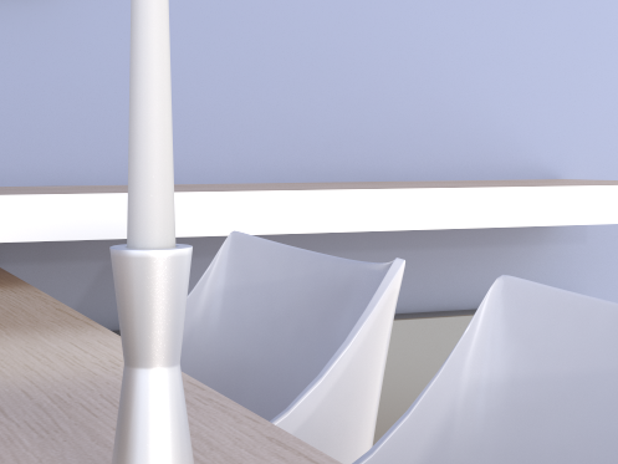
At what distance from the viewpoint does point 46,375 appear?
2.78 feet

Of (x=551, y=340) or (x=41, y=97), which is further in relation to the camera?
(x=41, y=97)

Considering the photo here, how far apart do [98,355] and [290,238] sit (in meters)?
1.15

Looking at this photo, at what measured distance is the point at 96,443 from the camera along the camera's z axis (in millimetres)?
646

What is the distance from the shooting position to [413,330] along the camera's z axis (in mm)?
2102

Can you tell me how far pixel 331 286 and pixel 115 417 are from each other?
0.59m

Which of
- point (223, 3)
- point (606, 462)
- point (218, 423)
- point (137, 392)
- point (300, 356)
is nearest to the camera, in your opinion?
point (137, 392)

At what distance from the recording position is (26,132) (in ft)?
6.08

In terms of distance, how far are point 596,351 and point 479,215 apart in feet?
2.87

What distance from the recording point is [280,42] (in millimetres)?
2041

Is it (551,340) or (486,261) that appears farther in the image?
(486,261)

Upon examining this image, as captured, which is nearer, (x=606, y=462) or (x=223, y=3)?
(x=606, y=462)

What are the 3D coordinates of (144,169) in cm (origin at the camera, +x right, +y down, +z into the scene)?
(-8, -3, 53)

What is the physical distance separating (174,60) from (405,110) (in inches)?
18.9

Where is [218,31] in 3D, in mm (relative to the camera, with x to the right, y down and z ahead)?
(-165, -364, 1987)

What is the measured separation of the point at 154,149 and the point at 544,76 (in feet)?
6.11

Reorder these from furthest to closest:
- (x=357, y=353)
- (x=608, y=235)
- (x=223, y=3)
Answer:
(x=608, y=235) → (x=223, y=3) → (x=357, y=353)

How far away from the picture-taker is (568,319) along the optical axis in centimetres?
85

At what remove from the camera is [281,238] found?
2.07 m

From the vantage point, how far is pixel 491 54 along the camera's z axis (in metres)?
2.23

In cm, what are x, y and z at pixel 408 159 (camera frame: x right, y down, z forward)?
(19, -14, 217)

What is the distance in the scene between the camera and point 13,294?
135 cm

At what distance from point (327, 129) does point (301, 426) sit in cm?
116
